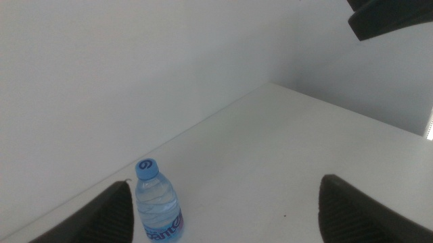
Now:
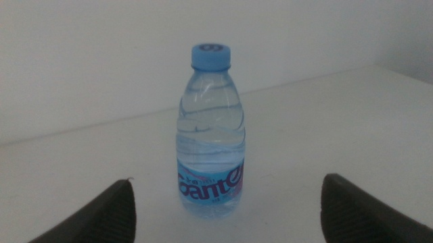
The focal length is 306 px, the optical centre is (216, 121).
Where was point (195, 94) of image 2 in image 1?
[144, 191]
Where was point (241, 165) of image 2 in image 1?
[178, 214]
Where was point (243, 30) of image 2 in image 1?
[166, 97]
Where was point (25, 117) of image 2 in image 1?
[27, 206]
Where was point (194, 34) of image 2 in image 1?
[132, 113]
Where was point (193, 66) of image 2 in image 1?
[138, 177]
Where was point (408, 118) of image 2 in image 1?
[288, 133]
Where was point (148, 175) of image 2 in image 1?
hidden
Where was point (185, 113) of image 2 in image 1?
[140, 201]
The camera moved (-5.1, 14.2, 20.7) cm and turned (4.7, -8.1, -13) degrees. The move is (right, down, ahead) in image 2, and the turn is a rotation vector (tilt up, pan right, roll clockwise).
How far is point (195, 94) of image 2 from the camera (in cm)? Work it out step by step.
Match in image 1: (144, 191)
Lens distortion: small
With the camera's turn undone = (144, 191) rotated by (-4.7, 8.1, 13) degrees = (171, 202)
Disparity in y = 202 - 94 = 108 px
Pixels from centre = 202 - 121 = 81 px
Depth = (focal length * move down - pixels from centre * move ahead) / disparity = (306 * 14.2 - 81 * 20.7) / 108 = (4345.2 - 1676.7) / 108 = 2668.5 / 108 = 24.7 cm
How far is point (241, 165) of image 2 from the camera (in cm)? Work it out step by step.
Match in image 1: (178, 214)
Lens distortion: small
With the camera's turn undone = (178, 214) rotated by (-4.7, 8.1, 13) degrees = (198, 234)
Disparity in y = 234 - 165 = 69 px
Pixels from centre = 234 - 121 = 113 px
Depth = (focal length * move down - pixels from centre * move ahead) / disparity = (306 * 14.2 - 113 * 20.7) / 69 = (4345.2 - 2339.1) / 69 = 2006.1 / 69 = 29.1 cm
